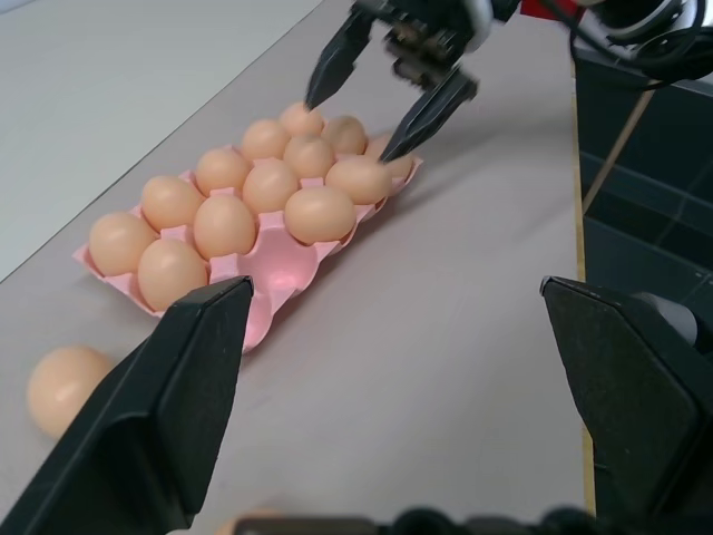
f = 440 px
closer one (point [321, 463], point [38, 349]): Point [321, 463].
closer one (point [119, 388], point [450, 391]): Point [119, 388].
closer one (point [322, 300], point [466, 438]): Point [466, 438].
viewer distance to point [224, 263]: 26.3 centimeters.
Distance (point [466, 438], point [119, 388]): 20.4 centimeters.
